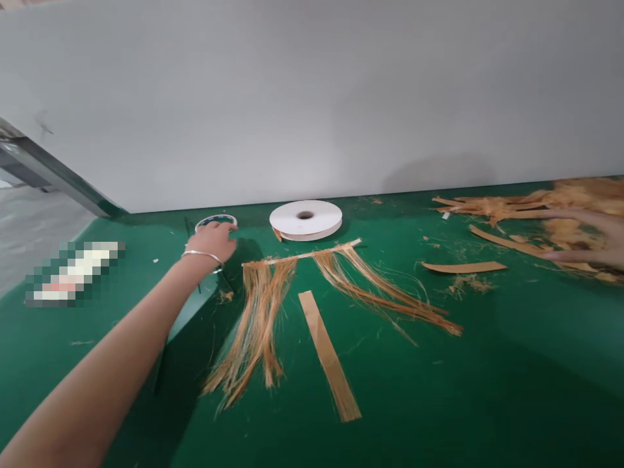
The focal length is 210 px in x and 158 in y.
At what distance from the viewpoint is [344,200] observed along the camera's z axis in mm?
519

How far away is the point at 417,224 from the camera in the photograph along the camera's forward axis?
16.81 inches

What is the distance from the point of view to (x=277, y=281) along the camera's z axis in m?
0.331

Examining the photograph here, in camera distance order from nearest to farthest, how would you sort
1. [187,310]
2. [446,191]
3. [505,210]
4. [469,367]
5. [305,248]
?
[469,367], [187,310], [305,248], [505,210], [446,191]

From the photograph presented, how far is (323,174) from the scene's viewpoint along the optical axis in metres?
0.573

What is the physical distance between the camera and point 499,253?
1.177 feet

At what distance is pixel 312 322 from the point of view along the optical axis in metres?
0.274

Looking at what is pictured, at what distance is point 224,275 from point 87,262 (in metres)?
0.275

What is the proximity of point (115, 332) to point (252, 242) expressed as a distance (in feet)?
0.826

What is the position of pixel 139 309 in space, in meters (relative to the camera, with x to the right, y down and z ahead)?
(-0.190, 0.109, 0.218)

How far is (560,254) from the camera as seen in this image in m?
0.278

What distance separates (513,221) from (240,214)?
0.554 m

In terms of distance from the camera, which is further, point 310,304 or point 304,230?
point 304,230

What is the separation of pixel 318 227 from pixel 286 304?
19.7cm

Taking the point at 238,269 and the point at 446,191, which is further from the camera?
the point at 446,191

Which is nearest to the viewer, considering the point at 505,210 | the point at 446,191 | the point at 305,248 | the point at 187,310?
the point at 187,310

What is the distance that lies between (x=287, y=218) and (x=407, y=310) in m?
0.288

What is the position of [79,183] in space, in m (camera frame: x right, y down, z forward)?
(-0.526, -0.153, 0.445)

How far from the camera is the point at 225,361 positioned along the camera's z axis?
23.9cm

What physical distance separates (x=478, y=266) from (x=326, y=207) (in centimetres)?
28.6

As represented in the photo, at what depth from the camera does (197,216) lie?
1.635ft

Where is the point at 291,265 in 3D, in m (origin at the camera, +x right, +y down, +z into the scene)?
(-0.037, 0.072, 0.356)

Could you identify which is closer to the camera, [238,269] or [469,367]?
[469,367]
